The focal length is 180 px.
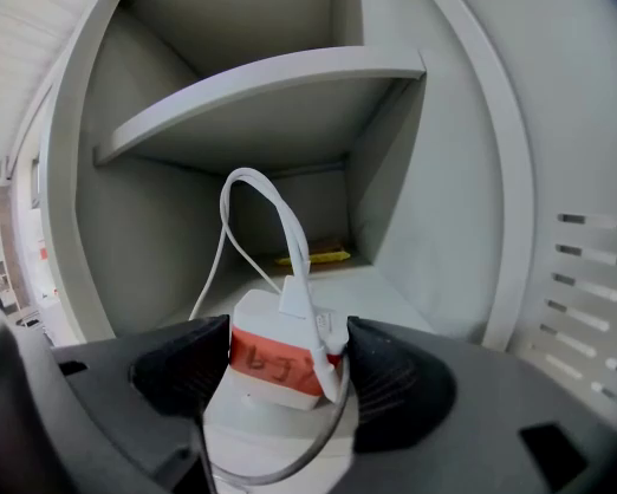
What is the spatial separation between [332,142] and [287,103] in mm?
143

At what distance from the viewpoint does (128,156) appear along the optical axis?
0.13m

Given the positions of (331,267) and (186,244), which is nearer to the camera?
(186,244)

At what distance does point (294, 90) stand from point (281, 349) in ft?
0.55

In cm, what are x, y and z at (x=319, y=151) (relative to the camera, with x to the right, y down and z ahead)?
(2.3, -16.9, 29.3)

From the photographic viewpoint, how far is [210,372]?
6.9 cm

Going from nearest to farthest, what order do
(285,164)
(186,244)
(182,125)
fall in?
(182,125) → (186,244) → (285,164)

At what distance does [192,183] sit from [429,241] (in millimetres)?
337

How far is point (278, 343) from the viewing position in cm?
8.0

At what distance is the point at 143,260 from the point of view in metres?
0.16

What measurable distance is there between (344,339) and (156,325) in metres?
0.22

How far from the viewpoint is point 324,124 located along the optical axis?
18.0 centimetres

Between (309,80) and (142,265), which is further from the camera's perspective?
(142,265)

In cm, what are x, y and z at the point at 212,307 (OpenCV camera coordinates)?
(-12.2, 8.1, 20.7)

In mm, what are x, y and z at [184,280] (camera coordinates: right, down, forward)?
(-182, 54, 230)

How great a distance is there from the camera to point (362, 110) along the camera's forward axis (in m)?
0.15

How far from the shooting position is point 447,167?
96 millimetres

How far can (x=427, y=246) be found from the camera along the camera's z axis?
13.9 centimetres

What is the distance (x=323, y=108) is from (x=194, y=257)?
0.28 m

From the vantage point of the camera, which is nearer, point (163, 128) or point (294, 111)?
point (163, 128)

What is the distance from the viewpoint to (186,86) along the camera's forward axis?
210 mm

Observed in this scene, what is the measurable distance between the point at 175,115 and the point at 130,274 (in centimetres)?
16.8

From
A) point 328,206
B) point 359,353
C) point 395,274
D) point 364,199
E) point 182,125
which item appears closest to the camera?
point 359,353
